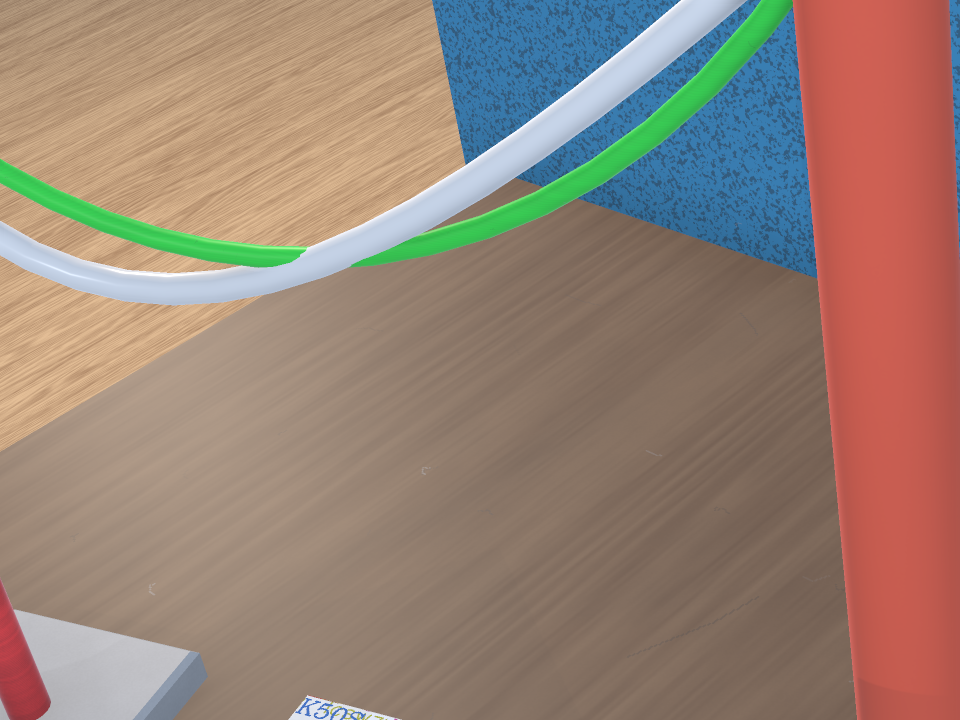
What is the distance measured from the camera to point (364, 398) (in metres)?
0.76

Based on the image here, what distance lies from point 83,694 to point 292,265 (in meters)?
0.24

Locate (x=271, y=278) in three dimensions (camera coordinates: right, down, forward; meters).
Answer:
(-0.050, -0.019, 0.436)

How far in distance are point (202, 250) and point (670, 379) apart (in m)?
0.32

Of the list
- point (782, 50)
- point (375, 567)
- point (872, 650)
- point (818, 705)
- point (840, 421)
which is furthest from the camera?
point (782, 50)

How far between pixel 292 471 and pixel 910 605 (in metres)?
0.38

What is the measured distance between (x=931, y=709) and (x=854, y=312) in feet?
0.34

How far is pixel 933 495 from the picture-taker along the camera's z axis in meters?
0.38

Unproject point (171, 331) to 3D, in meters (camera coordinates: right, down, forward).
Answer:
(-0.437, -0.040, 2.593)

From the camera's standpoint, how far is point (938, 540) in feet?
1.25

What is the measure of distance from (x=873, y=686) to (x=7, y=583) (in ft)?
1.29

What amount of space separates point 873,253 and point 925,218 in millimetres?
11

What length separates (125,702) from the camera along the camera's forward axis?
0.61 metres

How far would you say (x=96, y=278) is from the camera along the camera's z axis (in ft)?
1.53

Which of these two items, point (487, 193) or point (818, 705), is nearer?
point (487, 193)

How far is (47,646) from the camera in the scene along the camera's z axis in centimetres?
63.7

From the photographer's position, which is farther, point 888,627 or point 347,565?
point 347,565

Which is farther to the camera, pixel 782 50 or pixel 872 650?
pixel 782 50

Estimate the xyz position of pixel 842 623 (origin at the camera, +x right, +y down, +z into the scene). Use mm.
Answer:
(118, 86, 599)

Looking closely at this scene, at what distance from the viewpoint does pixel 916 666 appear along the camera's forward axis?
0.40 meters

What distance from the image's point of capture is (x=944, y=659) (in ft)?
1.31

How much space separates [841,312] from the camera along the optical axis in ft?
1.17

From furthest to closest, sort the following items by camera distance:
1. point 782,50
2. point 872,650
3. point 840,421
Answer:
point 782,50
point 872,650
point 840,421
